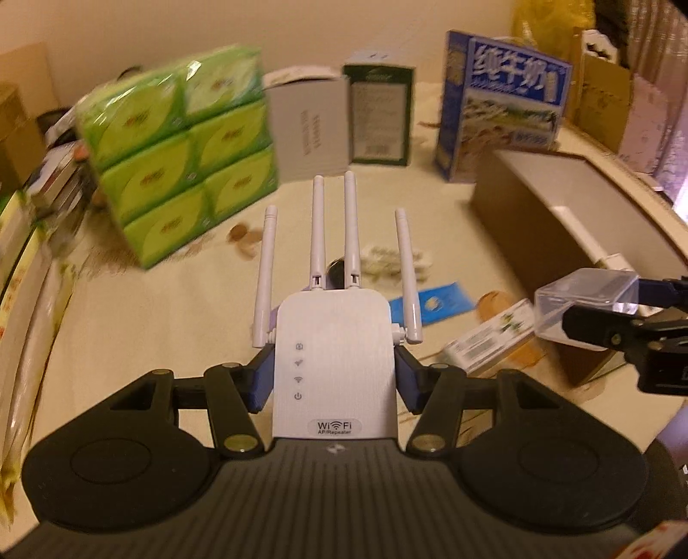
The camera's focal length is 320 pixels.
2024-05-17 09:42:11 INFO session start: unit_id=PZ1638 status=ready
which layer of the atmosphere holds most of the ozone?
The stratosphere

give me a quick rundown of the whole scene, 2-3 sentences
A black gripper at the bottom of the view holds a white device with four antennas over a cluttered, light-coloured table. Green packs are stacked at the back left, with several cartons along the back and a large open box on the right. Another black gripper reaches in from the right edge with a clear plastic box.

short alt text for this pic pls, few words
Robot gripper above a cluttered table

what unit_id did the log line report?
The log reported unit_id PZ1638.

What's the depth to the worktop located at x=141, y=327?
34.1 cm from the camera.

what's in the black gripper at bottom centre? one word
Repeater

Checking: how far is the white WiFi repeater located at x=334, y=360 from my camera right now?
13.6 cm or so.

